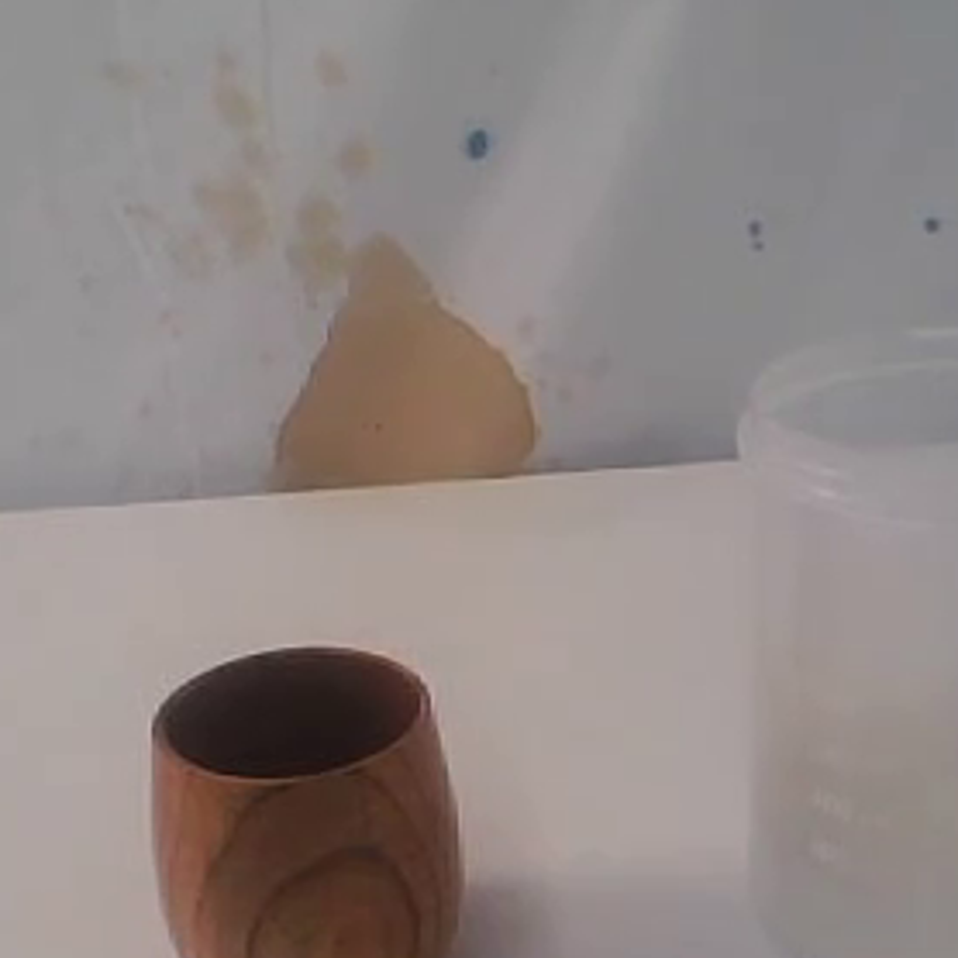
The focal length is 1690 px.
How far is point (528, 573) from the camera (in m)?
0.633
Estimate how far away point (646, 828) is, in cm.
47.9
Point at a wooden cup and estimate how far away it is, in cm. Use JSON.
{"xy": [301, 780], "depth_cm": 36.9}
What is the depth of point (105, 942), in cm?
44.7
